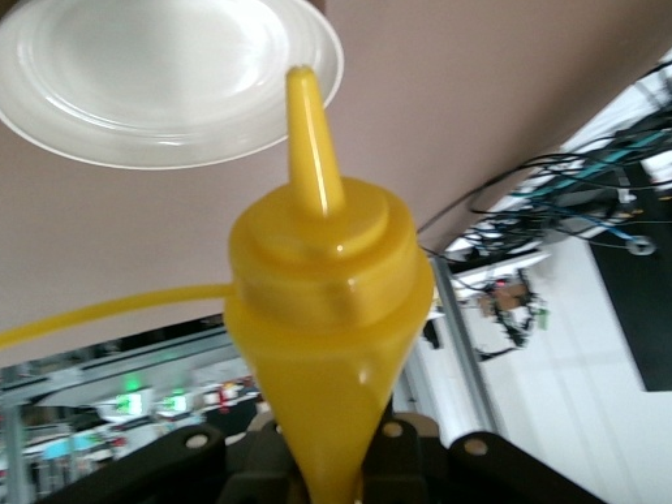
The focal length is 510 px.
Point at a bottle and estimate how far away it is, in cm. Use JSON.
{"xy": [328, 300], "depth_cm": 9.6}
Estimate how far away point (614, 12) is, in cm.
43.3
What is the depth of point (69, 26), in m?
0.264
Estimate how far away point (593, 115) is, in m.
0.660
